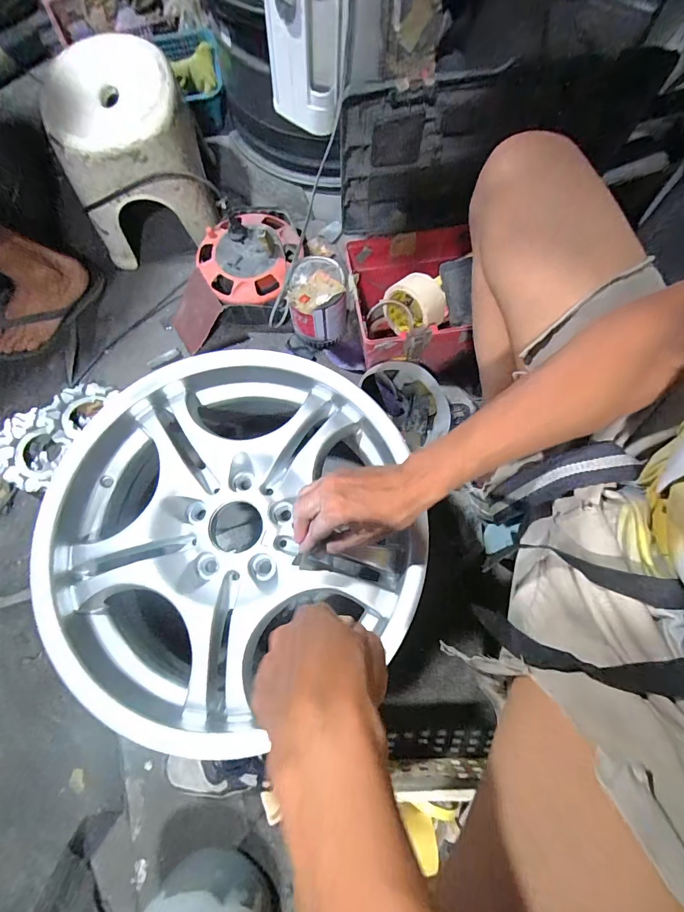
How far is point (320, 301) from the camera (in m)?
0.66
